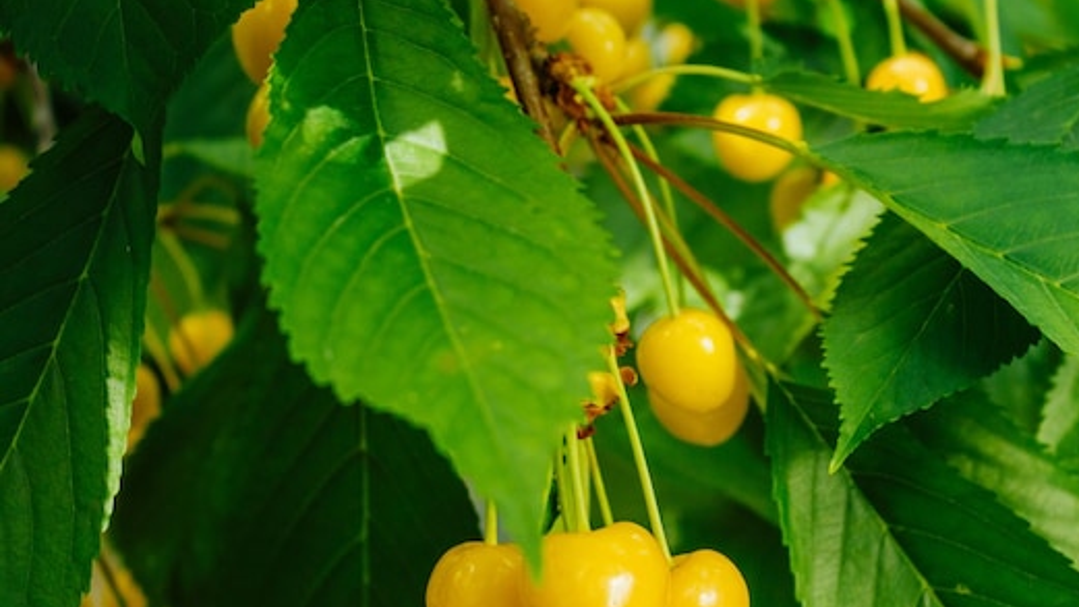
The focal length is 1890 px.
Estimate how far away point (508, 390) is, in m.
0.232
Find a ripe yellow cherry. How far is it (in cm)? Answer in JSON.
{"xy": [601, 595], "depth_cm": 26.1}
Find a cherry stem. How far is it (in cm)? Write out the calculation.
Location: (636, 189)
Edges: (587, 79), (678, 313)
Size in the image = √((678 - 587)² + (313 - 79)²) = 251 px
Actual size ≈ 4.2 cm
Depth = focal length · actual size / size in the image = 1890 · 4.2 / 251 = 31.6 cm
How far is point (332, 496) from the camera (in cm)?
37.1
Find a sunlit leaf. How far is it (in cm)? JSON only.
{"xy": [427, 230], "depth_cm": 25.1}
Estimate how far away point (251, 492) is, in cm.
38.2
